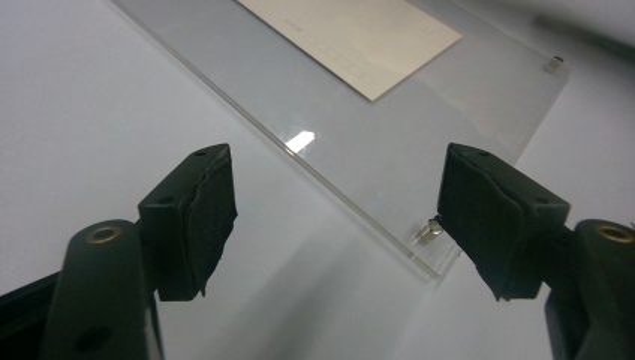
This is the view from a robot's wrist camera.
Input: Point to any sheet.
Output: column 352, row 36
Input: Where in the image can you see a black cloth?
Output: Not in the image.
